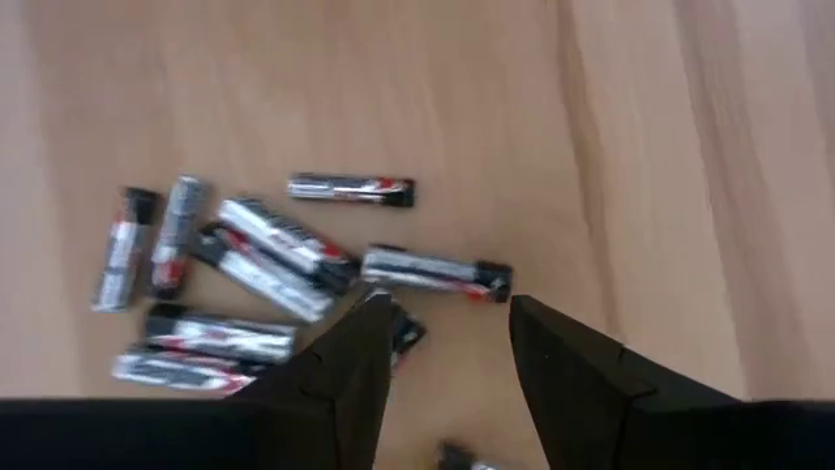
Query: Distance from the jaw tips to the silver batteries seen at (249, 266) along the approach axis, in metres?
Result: About 0.03 m
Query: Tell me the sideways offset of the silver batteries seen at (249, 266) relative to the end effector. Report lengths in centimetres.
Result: Left by 7 cm
